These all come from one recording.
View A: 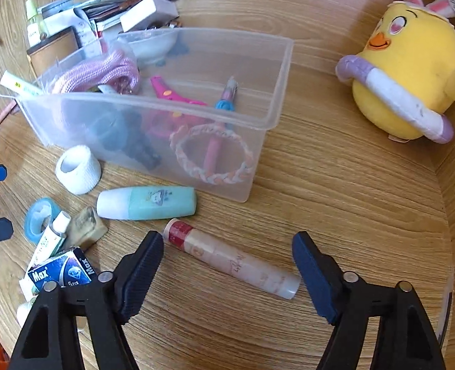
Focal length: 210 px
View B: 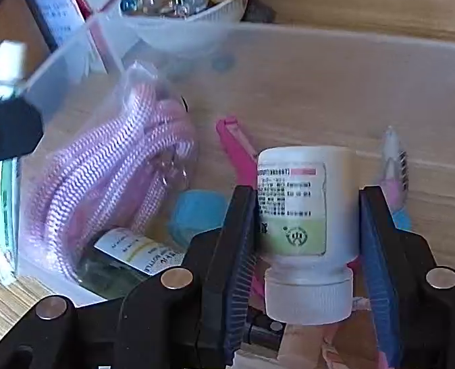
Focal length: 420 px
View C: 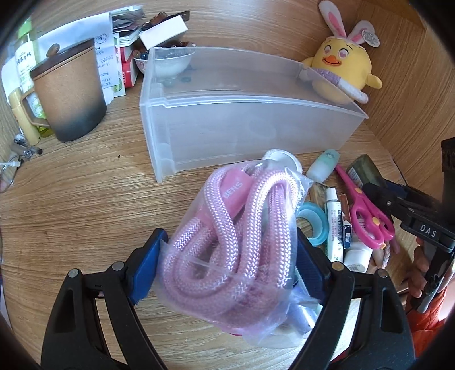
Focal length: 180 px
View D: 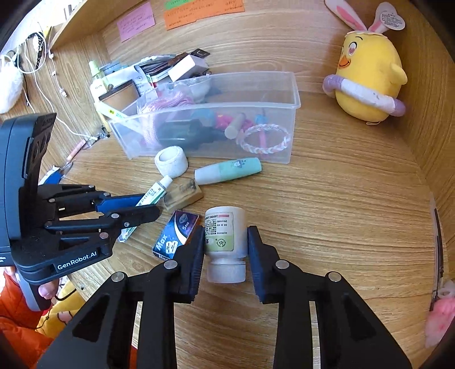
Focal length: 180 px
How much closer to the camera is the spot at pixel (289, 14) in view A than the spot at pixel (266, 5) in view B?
109 millimetres
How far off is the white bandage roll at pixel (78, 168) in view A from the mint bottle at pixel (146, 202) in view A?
~66 millimetres
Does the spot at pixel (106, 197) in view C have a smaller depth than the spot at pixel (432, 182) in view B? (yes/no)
yes
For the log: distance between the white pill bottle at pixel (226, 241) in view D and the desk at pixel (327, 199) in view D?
~111 millimetres
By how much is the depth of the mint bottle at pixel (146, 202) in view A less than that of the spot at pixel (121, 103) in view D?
172 millimetres
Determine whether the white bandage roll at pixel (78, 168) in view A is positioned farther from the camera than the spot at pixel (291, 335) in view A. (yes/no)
yes
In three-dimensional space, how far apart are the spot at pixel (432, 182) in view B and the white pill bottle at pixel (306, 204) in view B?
~137 millimetres
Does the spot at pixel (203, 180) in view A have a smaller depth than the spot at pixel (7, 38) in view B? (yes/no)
yes
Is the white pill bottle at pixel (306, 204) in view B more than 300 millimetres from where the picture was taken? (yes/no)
no
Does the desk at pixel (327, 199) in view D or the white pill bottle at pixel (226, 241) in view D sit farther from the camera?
the desk
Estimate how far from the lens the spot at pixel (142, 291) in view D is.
~63 millimetres
